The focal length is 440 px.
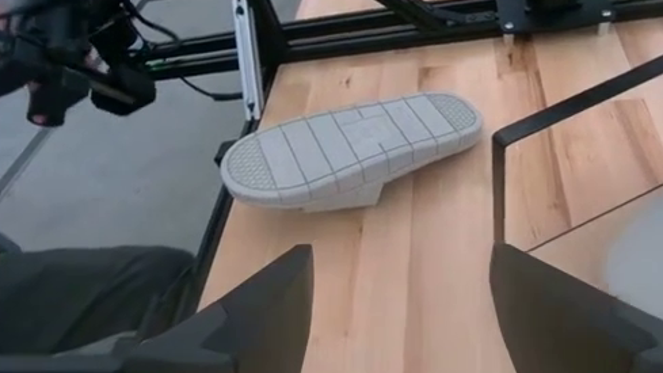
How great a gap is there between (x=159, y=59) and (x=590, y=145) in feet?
2.008

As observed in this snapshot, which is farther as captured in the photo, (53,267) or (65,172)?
(65,172)

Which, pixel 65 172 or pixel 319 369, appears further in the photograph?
pixel 65 172

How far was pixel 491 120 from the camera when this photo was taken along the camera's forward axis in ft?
1.489

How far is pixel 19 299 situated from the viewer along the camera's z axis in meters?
0.740

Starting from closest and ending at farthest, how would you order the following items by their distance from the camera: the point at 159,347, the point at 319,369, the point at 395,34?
the point at 159,347 → the point at 319,369 → the point at 395,34

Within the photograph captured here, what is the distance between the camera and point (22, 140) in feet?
7.874

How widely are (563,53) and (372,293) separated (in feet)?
1.164

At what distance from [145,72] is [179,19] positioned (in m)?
2.389

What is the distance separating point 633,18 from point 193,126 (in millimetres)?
1830

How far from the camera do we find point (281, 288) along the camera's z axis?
8.0 centimetres

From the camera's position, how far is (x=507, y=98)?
1.530 ft

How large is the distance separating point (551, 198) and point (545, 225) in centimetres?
2.9

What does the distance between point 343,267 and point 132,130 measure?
2.026 metres

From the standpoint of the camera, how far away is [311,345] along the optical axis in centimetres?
36.3

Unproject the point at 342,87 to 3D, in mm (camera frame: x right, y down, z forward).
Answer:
(15, -125, 555)

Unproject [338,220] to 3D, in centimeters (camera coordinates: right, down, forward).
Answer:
(0.8, 3.3, 43.2)

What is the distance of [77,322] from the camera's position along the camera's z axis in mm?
717

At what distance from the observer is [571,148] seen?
40.4cm

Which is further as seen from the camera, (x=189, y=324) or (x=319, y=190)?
(x=319, y=190)

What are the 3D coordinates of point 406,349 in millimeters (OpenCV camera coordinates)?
(59, 127, 339)

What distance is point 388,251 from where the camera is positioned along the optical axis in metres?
0.395

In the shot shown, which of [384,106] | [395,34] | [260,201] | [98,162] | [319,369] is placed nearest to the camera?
[319,369]
